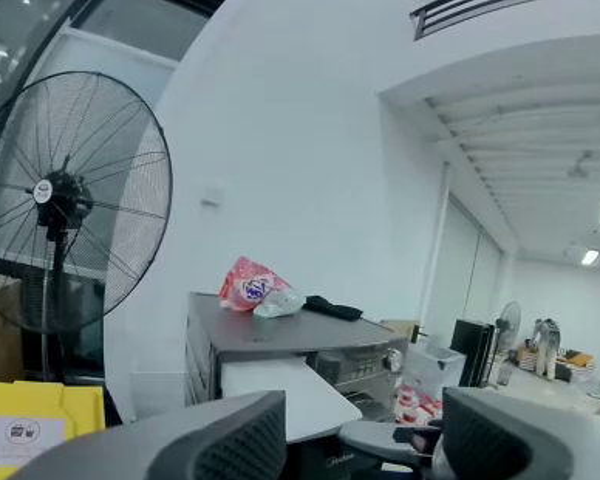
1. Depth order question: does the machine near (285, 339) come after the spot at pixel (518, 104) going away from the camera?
No.
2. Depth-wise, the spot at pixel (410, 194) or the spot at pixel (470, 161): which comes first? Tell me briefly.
The spot at pixel (410, 194) sits closer.
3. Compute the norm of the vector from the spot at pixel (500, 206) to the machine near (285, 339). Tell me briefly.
Looks like 4.16 m.
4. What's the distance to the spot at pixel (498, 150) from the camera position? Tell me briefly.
The depth is 1.90 m.
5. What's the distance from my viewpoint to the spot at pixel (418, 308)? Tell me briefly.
Its depth is about 2.02 m.
